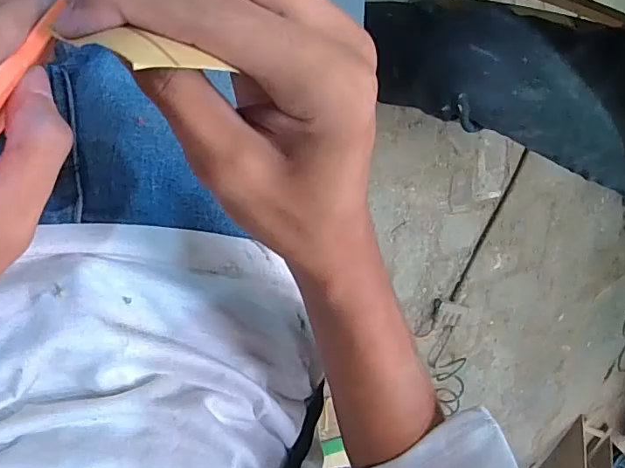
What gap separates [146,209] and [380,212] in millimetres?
850

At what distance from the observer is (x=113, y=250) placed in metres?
0.267

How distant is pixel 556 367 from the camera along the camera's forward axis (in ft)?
5.642

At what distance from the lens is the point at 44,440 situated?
0.241m

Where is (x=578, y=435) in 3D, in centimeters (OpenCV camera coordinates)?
(120.7, 75.7, 199.8)

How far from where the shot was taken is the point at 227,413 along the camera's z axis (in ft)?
0.967

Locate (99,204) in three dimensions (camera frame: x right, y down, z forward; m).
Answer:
(-0.109, -0.017, 0.264)

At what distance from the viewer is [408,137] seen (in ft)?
3.443

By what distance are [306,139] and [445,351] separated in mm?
1321

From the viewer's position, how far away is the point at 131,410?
0.255 m

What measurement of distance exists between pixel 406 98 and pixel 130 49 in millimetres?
442

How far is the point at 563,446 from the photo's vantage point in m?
2.103

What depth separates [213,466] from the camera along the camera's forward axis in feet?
0.890

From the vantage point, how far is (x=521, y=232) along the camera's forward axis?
1.321 metres

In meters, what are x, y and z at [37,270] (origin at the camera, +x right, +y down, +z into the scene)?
(-0.134, 0.016, 0.239)
